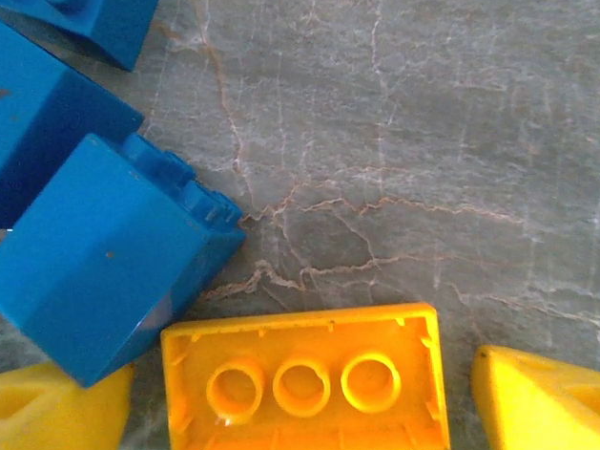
The distance from the camera to the blue brick @ (108, 275) is 0.07 m.
A straight line from the upturned yellow brick @ (302, 390) to the blue brick @ (108, 275) would be 0.05 m long.
Between pixel (8, 316) and pixel (419, 433), the distance is 0.09 m.
Measured from the camera, the upturned yellow brick @ (302, 390) is 0.09 m away.
Seen from the camera, pixel (209, 179) lies at a depth of 0.10 m.
Seen from the camera, pixel (432, 133) lies at a depth of 0.10 m.
Measured point to point, pixel (209, 179) and pixel (432, 133) are 0.06 m apart.
The distance of pixel (80, 264) from pixel (269, 34) is about 0.07 m.
